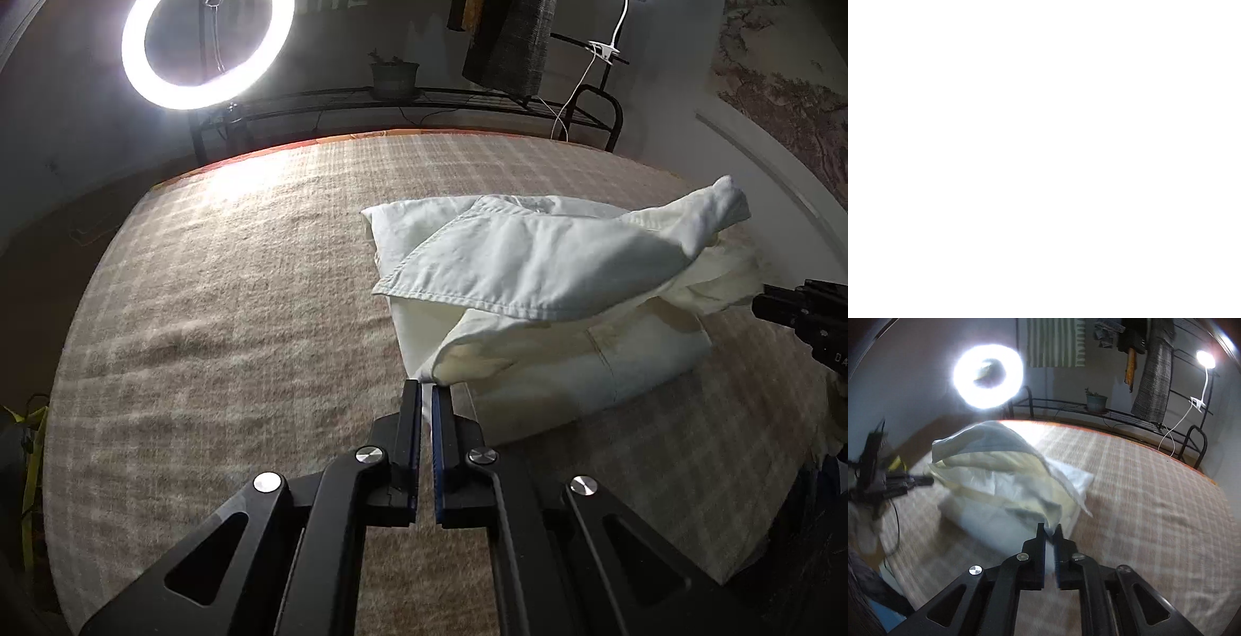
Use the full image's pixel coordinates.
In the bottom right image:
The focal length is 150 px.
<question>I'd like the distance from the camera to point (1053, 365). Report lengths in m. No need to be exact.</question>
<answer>0.83 meters</answer>
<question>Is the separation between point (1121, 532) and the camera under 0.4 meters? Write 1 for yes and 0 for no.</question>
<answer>1</answer>
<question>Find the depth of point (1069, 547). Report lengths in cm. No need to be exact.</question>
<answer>9 centimeters</answer>
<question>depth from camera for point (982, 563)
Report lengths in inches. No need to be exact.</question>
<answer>8 inches</answer>
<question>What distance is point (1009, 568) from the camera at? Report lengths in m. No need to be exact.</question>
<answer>0.07 meters</answer>
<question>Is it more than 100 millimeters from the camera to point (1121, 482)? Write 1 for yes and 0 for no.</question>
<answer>1</answer>
